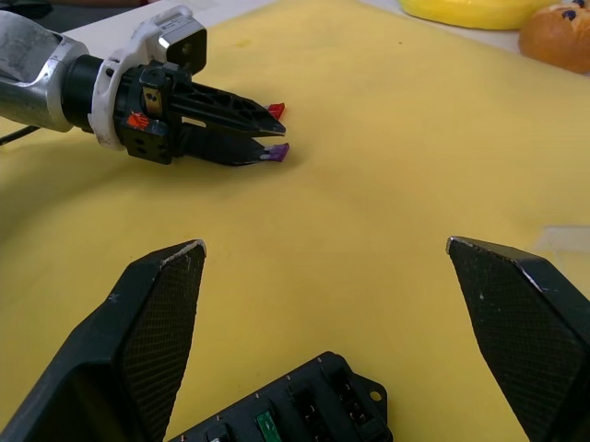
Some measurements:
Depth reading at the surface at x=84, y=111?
Somewhere near 23.7 centimeters.

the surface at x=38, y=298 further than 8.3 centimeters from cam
Yes

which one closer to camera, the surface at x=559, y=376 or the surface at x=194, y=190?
The surface at x=559, y=376, by the look of it.

